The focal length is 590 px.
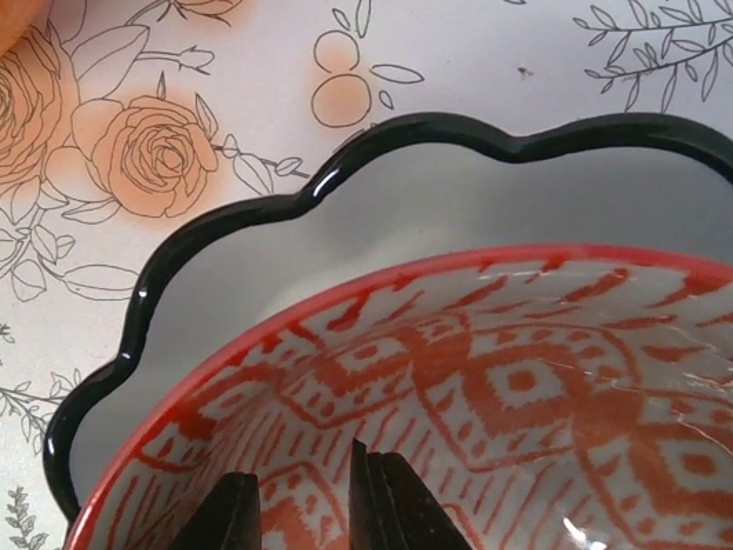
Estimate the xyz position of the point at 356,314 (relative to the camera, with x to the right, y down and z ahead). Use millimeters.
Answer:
(-2, 5, 74)

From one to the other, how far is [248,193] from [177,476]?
0.073 metres

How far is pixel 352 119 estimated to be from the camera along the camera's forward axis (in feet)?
0.416

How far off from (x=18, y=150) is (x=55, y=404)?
0.059 metres

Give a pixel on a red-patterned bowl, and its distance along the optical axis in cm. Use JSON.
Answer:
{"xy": [558, 400], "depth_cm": 11.4}

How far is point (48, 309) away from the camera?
0.129 m

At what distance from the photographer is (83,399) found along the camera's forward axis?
0.086m

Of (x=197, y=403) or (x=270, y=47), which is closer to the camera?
(x=197, y=403)

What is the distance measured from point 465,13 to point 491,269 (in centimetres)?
7.8

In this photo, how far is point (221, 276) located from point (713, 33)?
0.109 metres

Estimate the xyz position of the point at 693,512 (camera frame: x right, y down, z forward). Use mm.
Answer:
(57, 41, 109)

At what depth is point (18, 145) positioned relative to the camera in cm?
12.6

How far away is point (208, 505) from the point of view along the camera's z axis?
72 millimetres

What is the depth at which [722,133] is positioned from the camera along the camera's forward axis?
12.8 cm

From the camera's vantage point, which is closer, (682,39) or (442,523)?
(442,523)

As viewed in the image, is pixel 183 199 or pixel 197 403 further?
pixel 183 199

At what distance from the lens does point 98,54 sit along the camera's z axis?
0.125m

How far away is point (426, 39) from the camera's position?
0.413 feet
